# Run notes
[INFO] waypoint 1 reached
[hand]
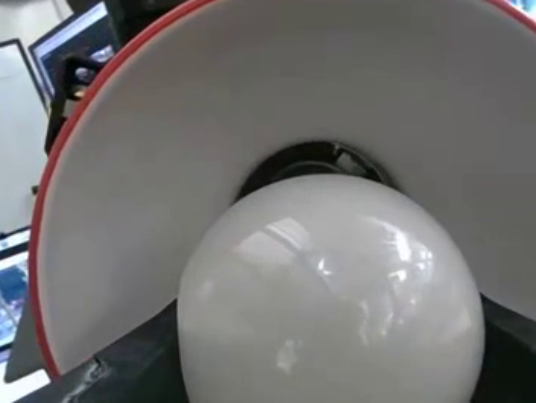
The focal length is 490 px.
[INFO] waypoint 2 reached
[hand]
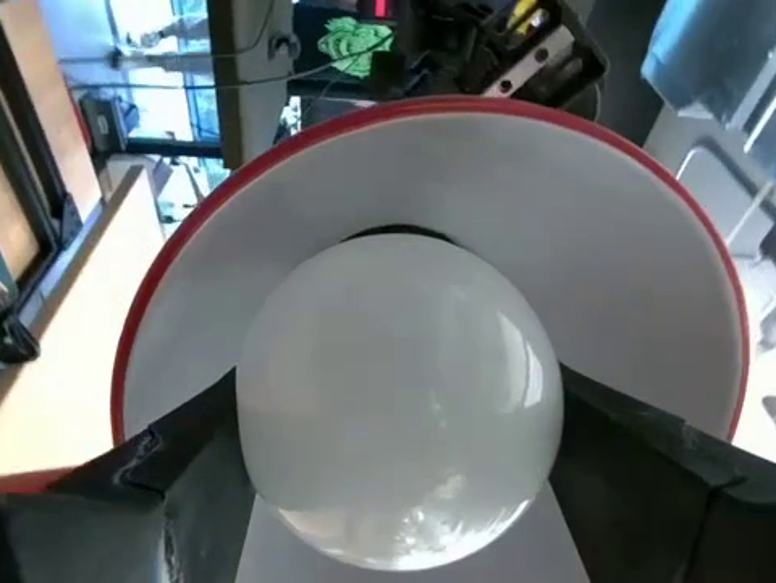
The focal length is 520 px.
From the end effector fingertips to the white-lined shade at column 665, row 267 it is 0.06 m.
